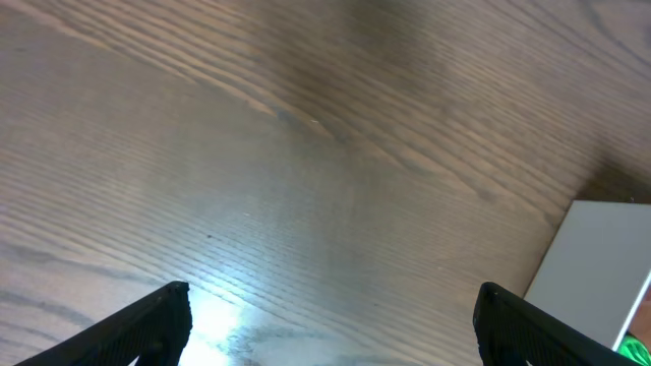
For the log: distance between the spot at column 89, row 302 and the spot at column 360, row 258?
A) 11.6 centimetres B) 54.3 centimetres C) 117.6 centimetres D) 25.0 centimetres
D
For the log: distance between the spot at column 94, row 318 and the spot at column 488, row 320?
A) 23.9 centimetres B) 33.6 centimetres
B
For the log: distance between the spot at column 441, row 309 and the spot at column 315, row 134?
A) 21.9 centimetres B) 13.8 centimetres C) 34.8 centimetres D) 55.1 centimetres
A
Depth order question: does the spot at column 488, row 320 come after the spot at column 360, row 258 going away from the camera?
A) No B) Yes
A
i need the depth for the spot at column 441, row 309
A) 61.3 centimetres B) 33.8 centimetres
B
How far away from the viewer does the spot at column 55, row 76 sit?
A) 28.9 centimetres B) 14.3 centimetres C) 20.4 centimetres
A
